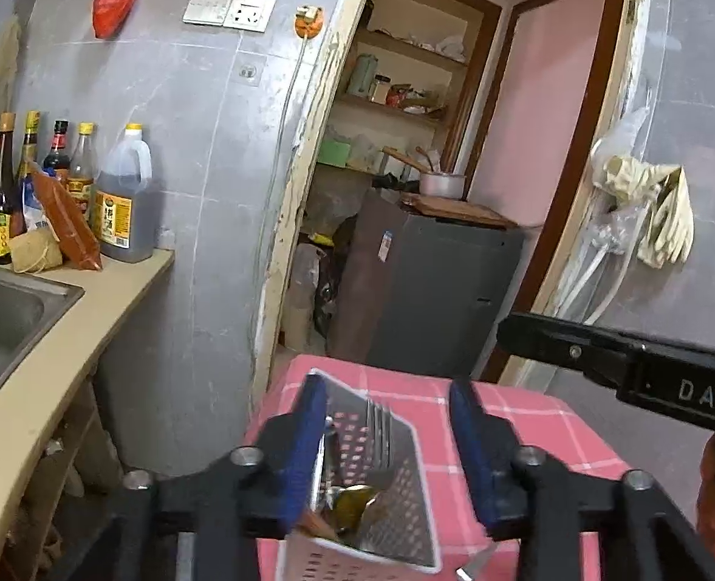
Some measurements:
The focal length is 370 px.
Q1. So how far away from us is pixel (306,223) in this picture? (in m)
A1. Around 1.992 meters.

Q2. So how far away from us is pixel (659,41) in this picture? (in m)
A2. Around 0.605 meters.

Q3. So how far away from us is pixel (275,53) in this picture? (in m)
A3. Around 0.581 meters.

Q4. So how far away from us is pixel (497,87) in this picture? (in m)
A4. Around 1.608 meters.

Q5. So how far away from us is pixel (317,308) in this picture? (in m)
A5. Around 1.861 meters.

